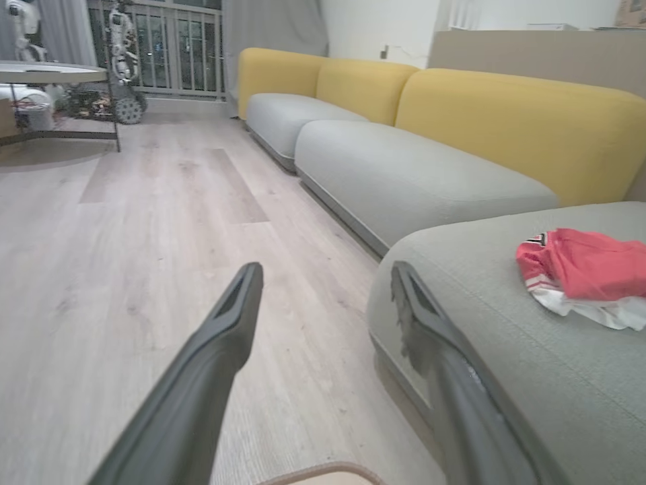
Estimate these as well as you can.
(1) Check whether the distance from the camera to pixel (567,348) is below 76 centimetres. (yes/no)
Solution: Yes
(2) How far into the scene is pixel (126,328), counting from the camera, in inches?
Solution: 31.8 inches
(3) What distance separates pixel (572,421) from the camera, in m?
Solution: 0.364 metres
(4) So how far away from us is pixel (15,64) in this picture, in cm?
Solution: 170.3 centimetres
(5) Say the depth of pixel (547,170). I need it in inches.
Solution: 44.7 inches
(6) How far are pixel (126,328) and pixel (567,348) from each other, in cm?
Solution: 88.3 centimetres
